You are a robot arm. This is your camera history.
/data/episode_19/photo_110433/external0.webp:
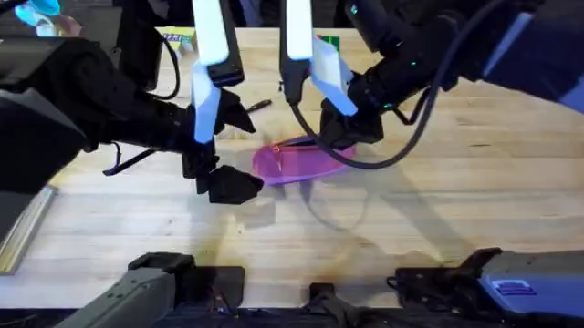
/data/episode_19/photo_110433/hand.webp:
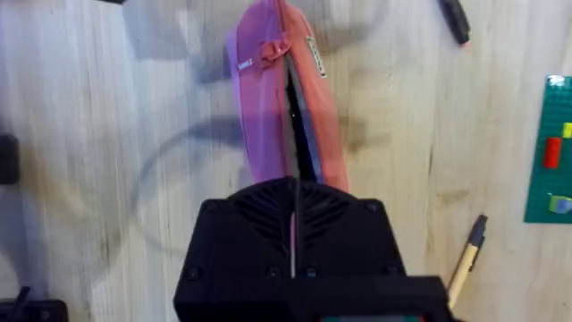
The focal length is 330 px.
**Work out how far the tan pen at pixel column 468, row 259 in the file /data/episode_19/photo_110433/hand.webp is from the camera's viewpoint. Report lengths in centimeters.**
35.8

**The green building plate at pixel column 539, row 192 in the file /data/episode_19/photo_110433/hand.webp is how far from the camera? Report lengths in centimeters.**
36.0

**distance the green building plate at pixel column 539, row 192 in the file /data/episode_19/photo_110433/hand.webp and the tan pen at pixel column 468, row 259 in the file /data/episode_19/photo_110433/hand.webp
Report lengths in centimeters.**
10.8

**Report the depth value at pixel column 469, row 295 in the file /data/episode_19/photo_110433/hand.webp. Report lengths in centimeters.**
37.5

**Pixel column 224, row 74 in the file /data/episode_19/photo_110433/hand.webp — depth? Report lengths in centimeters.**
31.4

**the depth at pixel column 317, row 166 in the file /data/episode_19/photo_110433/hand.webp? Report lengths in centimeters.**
24.4

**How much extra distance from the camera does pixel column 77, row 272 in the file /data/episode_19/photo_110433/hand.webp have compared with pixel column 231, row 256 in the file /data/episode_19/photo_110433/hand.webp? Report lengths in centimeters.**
23.3

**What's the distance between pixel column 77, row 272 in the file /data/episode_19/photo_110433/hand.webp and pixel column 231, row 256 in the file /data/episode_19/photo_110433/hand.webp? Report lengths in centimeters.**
31.9

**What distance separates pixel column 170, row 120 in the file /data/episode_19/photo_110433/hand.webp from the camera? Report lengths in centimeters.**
31.7

